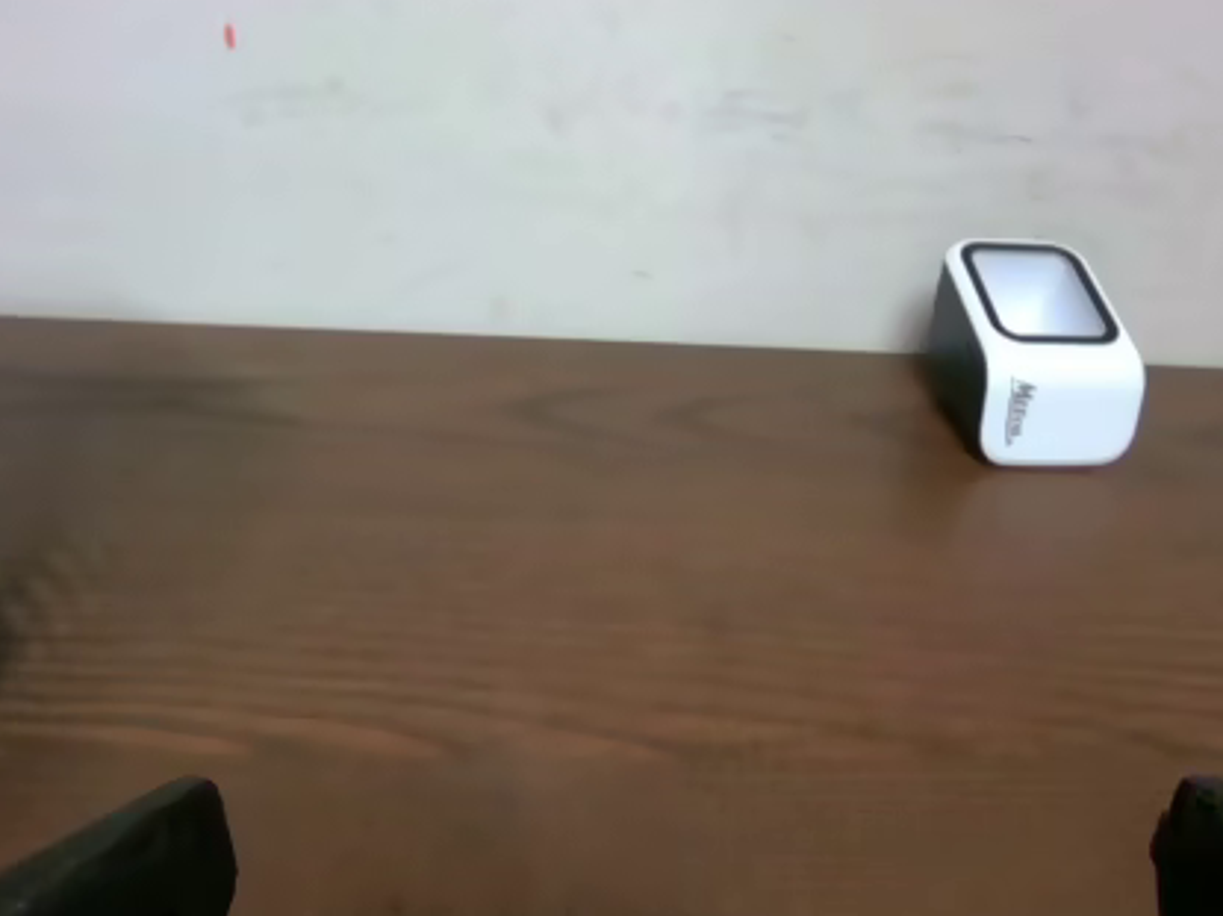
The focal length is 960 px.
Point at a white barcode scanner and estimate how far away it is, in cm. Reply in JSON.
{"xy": [1035, 363], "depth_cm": 48.1}
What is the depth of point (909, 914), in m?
0.28
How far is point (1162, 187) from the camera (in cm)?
58.4
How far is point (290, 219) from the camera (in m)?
0.56
